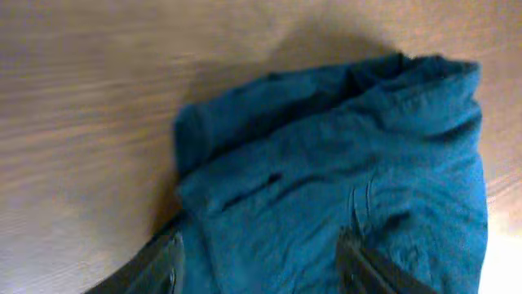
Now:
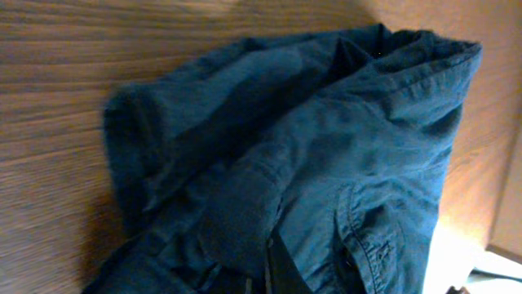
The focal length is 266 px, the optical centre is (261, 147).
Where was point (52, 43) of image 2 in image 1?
[96, 93]
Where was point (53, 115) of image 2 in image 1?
[97, 137]
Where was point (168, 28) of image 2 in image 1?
[168, 72]
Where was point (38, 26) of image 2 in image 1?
[88, 85]
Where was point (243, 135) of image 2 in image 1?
[235, 144]
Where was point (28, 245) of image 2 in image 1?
[86, 222]
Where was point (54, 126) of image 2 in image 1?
[98, 144]
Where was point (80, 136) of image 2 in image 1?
[114, 150]
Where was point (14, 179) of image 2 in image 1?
[77, 178]
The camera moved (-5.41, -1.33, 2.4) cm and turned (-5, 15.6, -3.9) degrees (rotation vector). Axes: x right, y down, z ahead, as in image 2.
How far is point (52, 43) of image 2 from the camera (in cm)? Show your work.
Match in image 1: (96, 93)
Lens distortion: small
With the camera's turn undone = (96, 93) rotated by (5, -15.6, 3.9) degrees = (-29, 33)
Parallax in x = -29 − 52 = -81 px
Pixels from centre = -29 − 261 = -290 px
Depth = (focal length × move right − pixels from centre × move ahead) ÷ parallax = (266 × (-5.41) − (-290) × 2.4) ÷ (-81) = (-1439.06 − (-696)) ÷ (-81) = -743.06 ÷ (-81) = 9.2 cm
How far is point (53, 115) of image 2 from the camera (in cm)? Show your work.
Match in image 1: (97, 137)
Lens distortion: small
With the camera's turn undone = (97, 137) rotated by (5, -15.6, 3.9) degrees = (-27, 91)
Parallax in x = -27 − 53 = -80 px
Pixels from centre = -27 − 261 = -288 px
Depth = (focal length × move right − pixels from centre × move ahead) ÷ parallax = (266 × (-5.41) − (-288) × 2.4) ÷ (-80) = (-1439.06 − (-691.2)) ÷ (-80) = -747.86 ÷ (-80) = 9.3 cm
